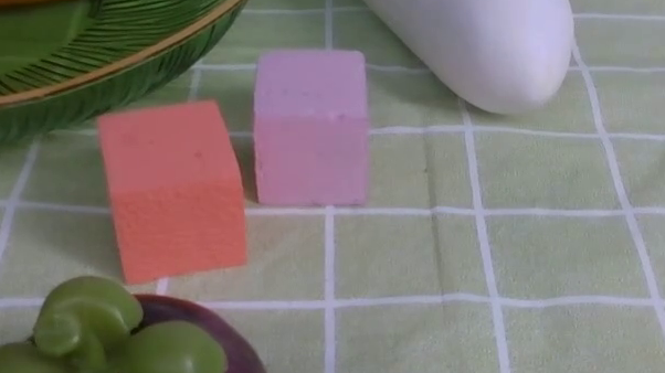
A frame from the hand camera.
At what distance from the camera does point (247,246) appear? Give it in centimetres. Approximately 30.1 centimetres.
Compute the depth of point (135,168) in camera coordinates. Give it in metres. Approximately 0.274 metres.
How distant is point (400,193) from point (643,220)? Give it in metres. Approximately 0.077 metres.
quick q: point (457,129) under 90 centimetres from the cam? Yes.
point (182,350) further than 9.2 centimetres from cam Yes.
